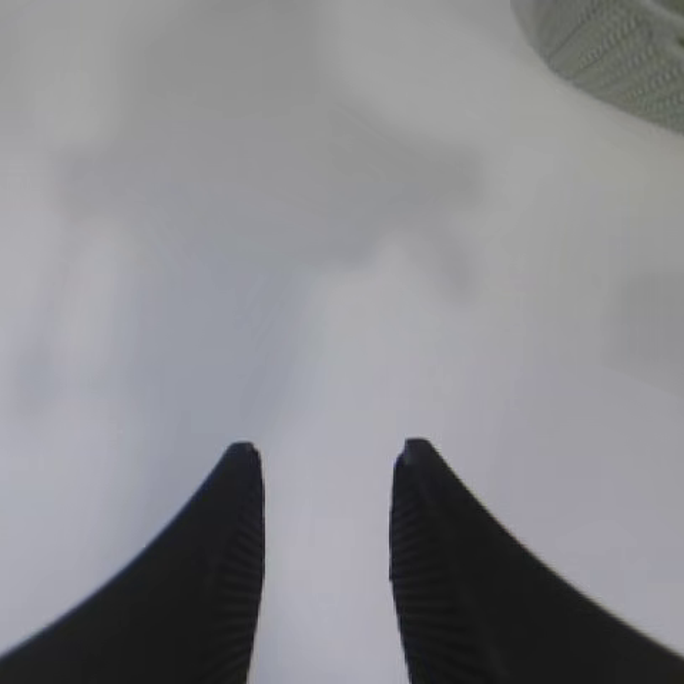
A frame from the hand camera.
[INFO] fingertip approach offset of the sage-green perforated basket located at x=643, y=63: 13.7 cm
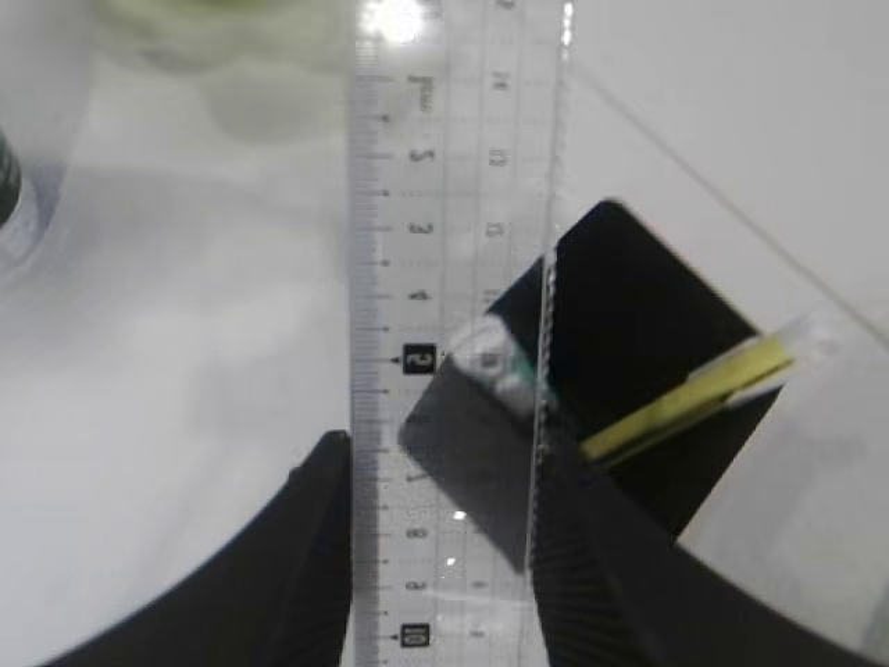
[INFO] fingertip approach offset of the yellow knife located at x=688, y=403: 7.4 cm
